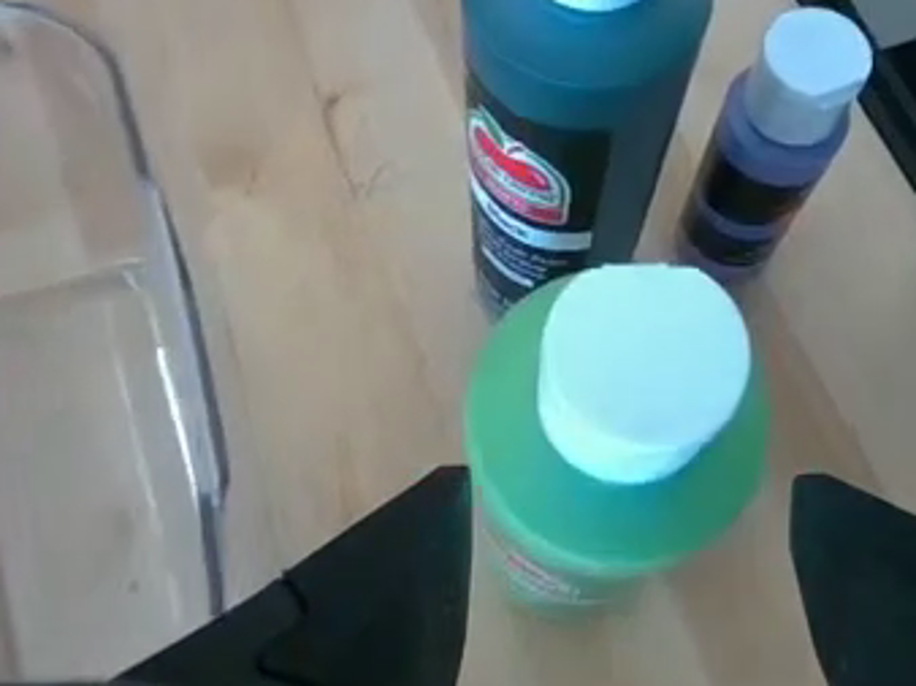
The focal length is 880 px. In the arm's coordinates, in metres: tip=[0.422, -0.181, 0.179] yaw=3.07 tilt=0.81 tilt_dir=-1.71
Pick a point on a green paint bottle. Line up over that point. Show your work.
Green paint bottle: pixel (616, 494)
Spot straight below the gripper: (613, 551)
Offset right in the image ≈ -0.001 m
Offset up in the image ≈ 0.007 m
Image right, in the arm's axes = (cos(yaw), sin(yaw)) = (cos(3.07), sin(3.07)) = (-0.997, 0.072)
Image up, in the arm's axes = (-sin(yaw), cos(yaw)) = (-0.072, -0.997)
Move = offset right * image right + offset up * image up = -0.001 * (-0.997, 0.072) + 0.007 * (-0.072, -0.997) = (0.000, -0.007) m
Target = tip + move = (0.422, -0.181) + (0.000, -0.007) = (0.422, -0.188) m
Length of the move = sqrt(0.000^2 + (-0.007)^2) = 0.007 m
Lined up before the move (within 0.02 m)? 0.007 < 0.02, so yes
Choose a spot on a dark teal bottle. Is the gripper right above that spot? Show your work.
Dark teal bottle: pixel (575, 104)
Spot straight below the gripper: (613, 551)
Offset right in the image ≈ -0.005 m
Offset up in the image ≈ 0.086 m
Image right, in the arm's axes = (cos(yaw), sin(yaw)) = (cos(3.07), sin(3.07)) = (-0.997, 0.072)
Image up, in the arm's axes = (-sin(yaw), cos(yaw)) = (-0.072, -0.997)
Move = offset right * image right + offset up * image up = -0.005 * (-0.997, 0.072) + 0.086 * (-0.072, -0.997) = (-0.001, -0.086) m
Target = tip + move = (0.422, -0.181) + (-0.001, -0.086) = (0.421, -0.267) m
Length of the move = sqrt((-0.001)^2 + (-0.086)^2) = 0.086 m
Lined up (within 0.02 m)? 0.086 >= 0.02, so no
